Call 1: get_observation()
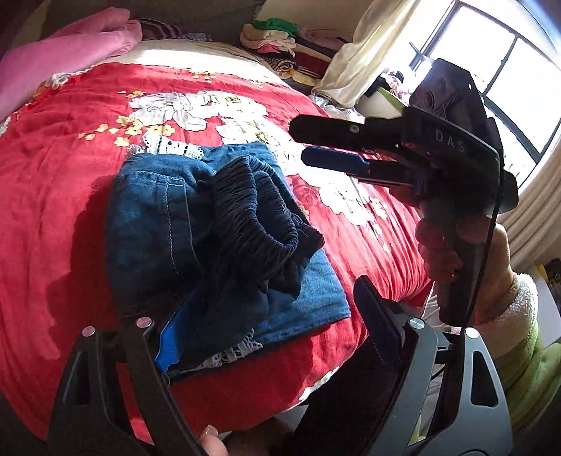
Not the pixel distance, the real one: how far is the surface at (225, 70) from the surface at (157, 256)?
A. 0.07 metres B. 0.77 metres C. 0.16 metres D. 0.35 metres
B. 0.77 metres
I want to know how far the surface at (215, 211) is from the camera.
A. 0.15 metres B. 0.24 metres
A. 0.15 metres
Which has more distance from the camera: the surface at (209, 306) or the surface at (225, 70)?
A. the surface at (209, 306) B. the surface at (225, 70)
B. the surface at (225, 70)
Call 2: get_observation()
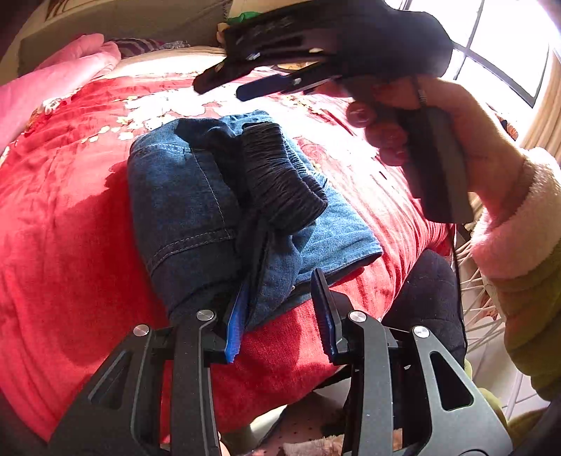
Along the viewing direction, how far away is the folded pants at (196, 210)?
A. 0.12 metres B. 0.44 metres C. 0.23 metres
A. 0.12 metres
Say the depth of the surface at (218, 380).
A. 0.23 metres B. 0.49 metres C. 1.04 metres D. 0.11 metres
D. 0.11 metres
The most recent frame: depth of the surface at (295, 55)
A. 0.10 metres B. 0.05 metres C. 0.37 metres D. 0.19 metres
A. 0.10 metres
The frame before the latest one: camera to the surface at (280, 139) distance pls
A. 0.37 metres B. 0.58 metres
A. 0.37 metres
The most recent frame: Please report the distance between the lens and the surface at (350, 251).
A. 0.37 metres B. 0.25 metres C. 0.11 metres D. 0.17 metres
D. 0.17 metres
